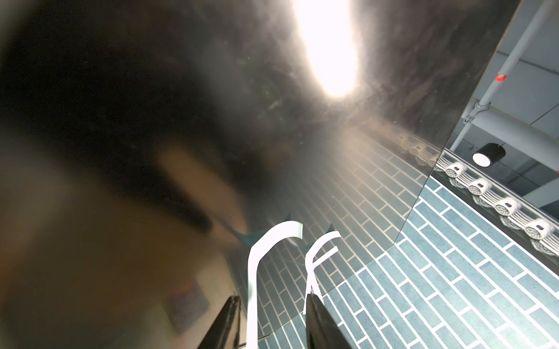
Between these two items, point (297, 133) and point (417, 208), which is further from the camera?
point (417, 208)

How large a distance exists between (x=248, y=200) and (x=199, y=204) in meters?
0.019

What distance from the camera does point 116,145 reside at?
0.044 m

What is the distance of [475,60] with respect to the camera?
0.090m

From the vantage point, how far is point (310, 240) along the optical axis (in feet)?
0.461

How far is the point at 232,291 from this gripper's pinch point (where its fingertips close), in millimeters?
47

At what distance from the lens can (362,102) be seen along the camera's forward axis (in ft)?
0.240

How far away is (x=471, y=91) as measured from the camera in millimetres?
108

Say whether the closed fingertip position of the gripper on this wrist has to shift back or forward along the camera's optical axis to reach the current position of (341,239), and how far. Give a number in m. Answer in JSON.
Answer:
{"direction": "forward", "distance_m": 0.080}

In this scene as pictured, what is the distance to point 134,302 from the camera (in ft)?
0.283

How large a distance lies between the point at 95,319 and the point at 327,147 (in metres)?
0.117

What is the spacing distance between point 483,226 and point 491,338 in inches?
10.65

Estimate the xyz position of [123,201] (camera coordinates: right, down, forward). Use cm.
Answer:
(-4.1, 0.4, 5.3)

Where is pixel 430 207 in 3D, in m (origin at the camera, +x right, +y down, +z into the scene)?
(0.516, 0.065, 0.640)

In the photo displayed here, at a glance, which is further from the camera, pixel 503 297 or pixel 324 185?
pixel 503 297

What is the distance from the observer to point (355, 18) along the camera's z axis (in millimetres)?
51

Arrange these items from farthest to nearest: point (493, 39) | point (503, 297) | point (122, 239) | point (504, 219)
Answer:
point (504, 219), point (503, 297), point (493, 39), point (122, 239)

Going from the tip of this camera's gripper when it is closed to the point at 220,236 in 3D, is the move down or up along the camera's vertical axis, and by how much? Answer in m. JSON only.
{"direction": "up", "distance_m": 0.030}

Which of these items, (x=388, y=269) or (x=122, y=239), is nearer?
(x=122, y=239)

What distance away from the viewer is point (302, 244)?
0.453ft

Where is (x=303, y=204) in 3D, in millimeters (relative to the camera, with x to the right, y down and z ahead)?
(16, 9, 103)

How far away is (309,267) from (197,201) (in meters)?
0.141

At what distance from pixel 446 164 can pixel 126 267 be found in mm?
877

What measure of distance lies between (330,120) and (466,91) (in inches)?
3.71

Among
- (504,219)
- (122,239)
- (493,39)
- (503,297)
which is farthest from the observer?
(504,219)

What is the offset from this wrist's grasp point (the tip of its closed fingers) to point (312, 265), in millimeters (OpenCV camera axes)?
(36, 18, 84)

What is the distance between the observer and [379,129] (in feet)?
0.297
